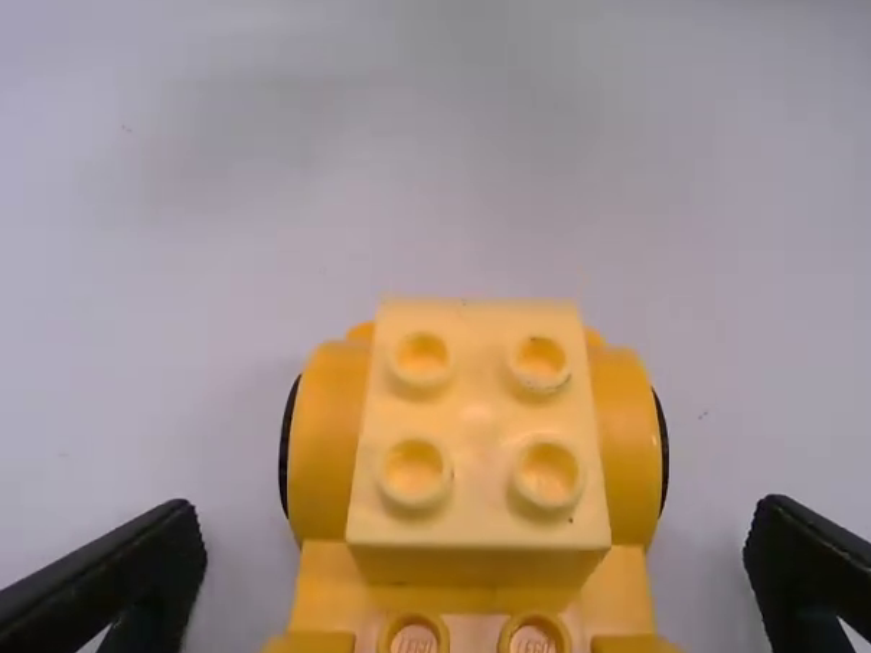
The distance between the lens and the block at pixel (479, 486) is 7cm.
